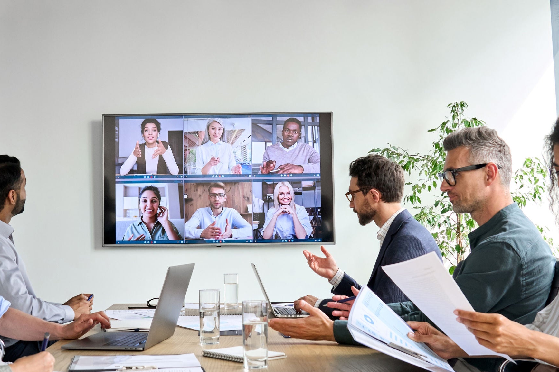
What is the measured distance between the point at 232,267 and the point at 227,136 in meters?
0.94

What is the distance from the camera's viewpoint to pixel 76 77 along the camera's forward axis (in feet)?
13.1

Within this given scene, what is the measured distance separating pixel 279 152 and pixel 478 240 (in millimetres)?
2102

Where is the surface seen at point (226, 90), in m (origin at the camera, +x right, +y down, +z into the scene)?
(-0.38, -0.69, 3.99)

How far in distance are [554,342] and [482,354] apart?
0.27 meters

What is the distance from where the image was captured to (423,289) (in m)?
1.29

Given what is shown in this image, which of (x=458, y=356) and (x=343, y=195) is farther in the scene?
(x=343, y=195)

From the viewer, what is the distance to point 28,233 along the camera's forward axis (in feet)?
12.8

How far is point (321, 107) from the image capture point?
4017 millimetres

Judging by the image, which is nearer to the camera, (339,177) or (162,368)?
(162,368)

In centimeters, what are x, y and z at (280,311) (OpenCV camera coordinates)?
(0, 53, 233)

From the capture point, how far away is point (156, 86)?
13.1ft

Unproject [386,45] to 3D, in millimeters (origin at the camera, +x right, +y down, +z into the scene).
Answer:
(787, -1036, 4079)

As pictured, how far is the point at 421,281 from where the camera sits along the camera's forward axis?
1.26m

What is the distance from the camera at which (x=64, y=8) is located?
13.2 feet

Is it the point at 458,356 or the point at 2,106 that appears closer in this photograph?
the point at 458,356

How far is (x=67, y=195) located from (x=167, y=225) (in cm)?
76

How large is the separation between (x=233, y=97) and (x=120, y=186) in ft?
3.41

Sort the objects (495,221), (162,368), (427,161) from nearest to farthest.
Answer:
1. (162,368)
2. (495,221)
3. (427,161)

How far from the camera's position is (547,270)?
5.81 feet

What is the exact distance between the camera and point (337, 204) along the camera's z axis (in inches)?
156

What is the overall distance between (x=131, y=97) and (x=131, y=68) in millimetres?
217

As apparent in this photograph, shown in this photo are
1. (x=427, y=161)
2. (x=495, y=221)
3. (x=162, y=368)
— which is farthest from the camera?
(x=427, y=161)
